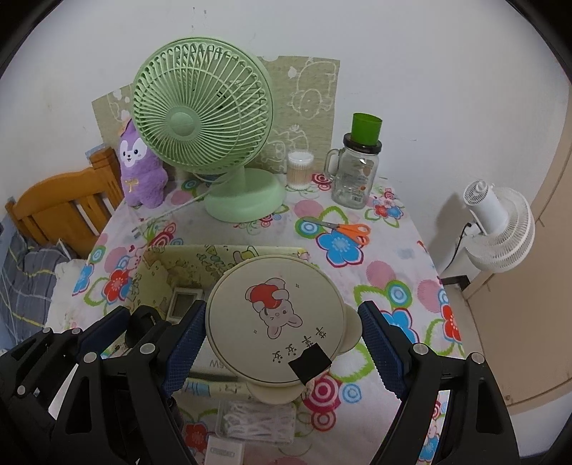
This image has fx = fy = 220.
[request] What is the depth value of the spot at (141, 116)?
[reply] 22.3cm
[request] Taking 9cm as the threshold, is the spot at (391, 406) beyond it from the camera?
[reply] yes
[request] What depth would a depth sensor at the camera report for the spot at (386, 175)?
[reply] 53.5cm
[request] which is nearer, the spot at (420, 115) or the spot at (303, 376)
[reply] the spot at (303, 376)
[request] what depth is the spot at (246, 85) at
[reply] 19.6cm
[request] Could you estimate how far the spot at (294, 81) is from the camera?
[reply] 35.7cm
